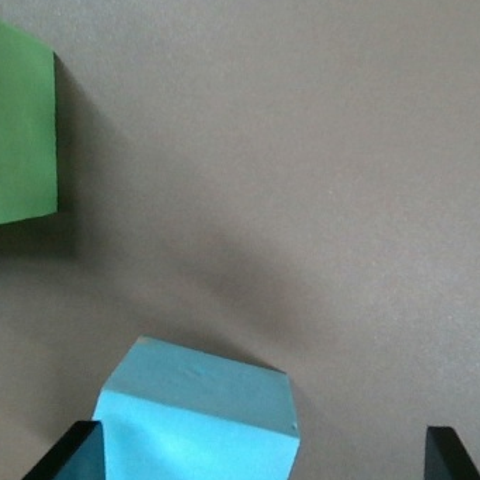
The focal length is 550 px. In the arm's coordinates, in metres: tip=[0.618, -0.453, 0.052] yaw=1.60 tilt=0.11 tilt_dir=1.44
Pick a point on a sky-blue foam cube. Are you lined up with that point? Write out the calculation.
Sky-blue foam cube: at (199, 466)
Spot straight below the gripper: (265, 453)
Offset right in the picture ~ -0.020 m
Offset up in the picture ~ -0.002 m
Picture right, in the arm's axes = (cos(yaw), sin(yaw)) = (cos(1.60), sin(1.60)) = (-0.029, 1.000)
Picture up, in the arm's axes = (-sin(yaw), cos(yaw)) = (-1.000, -0.029)
Move = offset right * picture right + offset up * picture up = -0.020 * (-0.029, 1.000) + (-0.002) * (-1.000, -0.029) = (0.003, -0.020) m
Target = tip + move = (0.618, -0.453) + (0.003, -0.020) = (0.621, -0.473) m
Length of the move = sqrt(0.003**2 + (-0.020)**2) = 0.02022 m
Lined up (within 0.02 m)? 0.02022 >= 0.02, so no
